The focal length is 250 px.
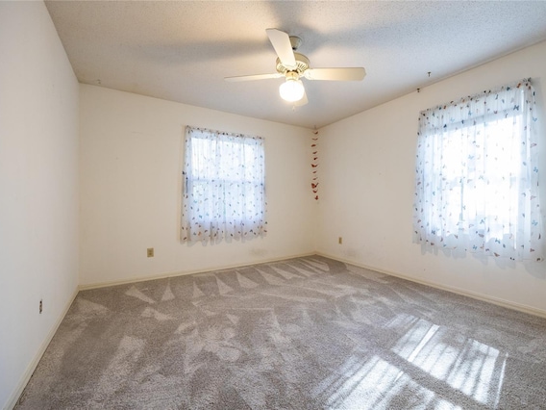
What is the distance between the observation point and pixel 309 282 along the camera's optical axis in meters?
3.01

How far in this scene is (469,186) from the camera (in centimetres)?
239

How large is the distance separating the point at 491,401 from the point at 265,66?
292 centimetres

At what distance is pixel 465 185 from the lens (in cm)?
242

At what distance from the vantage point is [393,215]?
3.23 metres

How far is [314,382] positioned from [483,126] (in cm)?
267

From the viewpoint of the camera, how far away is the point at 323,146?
4.41 metres

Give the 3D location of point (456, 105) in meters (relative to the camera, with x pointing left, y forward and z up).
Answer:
(-1.93, 2.52, 1.05)

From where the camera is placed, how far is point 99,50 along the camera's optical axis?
2312 millimetres

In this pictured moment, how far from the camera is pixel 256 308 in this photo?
2298mm

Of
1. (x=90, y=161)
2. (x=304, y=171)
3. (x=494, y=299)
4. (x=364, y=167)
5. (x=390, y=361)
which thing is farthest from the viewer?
(x=304, y=171)

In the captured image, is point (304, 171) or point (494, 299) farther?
point (304, 171)

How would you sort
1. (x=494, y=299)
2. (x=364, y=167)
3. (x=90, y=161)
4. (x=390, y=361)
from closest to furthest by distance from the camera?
1. (x=390, y=361)
2. (x=494, y=299)
3. (x=90, y=161)
4. (x=364, y=167)

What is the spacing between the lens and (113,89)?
308 centimetres

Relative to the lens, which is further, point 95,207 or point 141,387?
point 95,207

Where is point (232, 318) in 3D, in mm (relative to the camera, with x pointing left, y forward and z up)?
(336, 2111, -948)

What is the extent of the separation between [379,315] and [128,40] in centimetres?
316

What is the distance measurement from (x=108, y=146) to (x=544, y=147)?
14.3ft

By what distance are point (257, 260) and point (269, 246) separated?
1.00 feet

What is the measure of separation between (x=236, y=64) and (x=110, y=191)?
2.07 meters

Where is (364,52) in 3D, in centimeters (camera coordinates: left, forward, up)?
(-84, 221, 138)

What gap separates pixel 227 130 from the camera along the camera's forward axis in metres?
3.73

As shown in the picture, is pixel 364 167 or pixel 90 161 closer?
pixel 90 161
